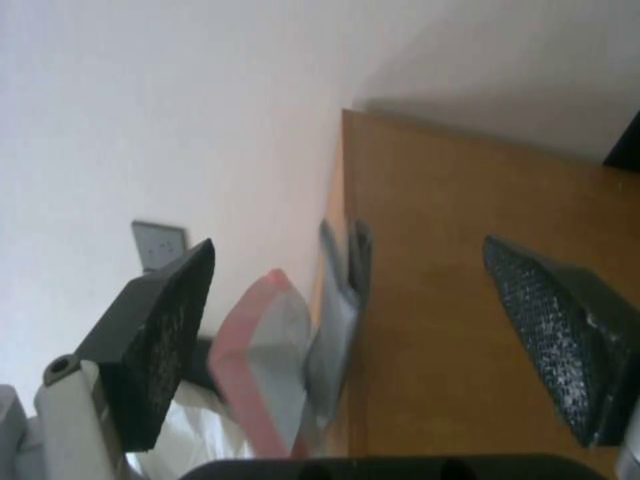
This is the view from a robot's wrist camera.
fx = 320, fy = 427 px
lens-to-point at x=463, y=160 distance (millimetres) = 402
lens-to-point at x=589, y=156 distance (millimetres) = 461
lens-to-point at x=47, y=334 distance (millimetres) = 749
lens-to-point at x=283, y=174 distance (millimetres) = 495
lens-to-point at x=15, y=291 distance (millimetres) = 671
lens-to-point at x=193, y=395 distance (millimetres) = 685
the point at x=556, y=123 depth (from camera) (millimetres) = 439
